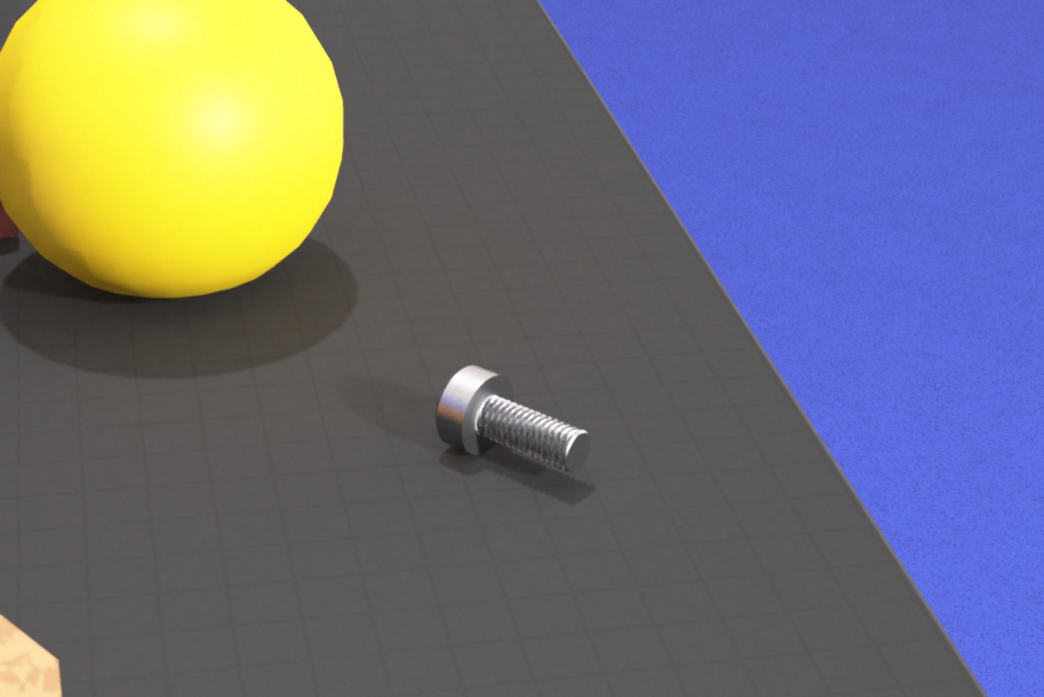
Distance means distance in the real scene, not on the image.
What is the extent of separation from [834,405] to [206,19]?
6.229 feet

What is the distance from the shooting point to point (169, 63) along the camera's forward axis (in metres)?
0.402

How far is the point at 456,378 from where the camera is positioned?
1.263ft

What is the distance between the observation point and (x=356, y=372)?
16.39 inches

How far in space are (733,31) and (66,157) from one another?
294.6 cm

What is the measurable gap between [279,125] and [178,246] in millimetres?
30

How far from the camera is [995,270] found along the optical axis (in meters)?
2.564

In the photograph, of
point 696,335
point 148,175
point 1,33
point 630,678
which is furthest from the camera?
point 1,33

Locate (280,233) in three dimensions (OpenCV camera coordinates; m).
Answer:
(-0.047, -0.023, 0.423)

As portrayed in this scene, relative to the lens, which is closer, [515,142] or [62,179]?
[62,179]

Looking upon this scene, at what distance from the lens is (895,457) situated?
2.171 m

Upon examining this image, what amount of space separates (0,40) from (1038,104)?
8.651 ft

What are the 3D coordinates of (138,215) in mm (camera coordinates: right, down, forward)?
(-73, -25, 406)

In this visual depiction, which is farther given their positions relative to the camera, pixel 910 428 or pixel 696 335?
pixel 910 428

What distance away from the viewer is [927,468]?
7.065 feet

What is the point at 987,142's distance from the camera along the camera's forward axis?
2.919 meters

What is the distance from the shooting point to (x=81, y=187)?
1.330 feet
